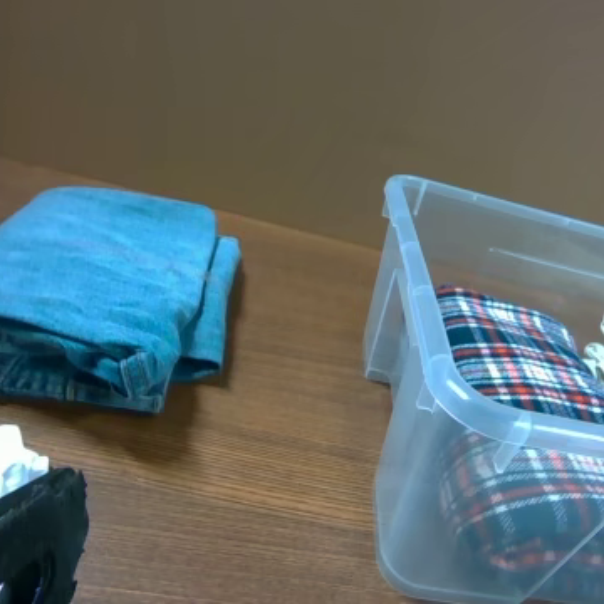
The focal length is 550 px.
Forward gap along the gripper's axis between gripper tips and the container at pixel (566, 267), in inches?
13.9 in.

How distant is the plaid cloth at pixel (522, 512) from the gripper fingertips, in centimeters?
16.4 cm.

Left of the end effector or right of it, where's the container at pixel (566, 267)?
Right.

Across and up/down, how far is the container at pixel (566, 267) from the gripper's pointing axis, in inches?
7.0 in right and 4.0 in down.

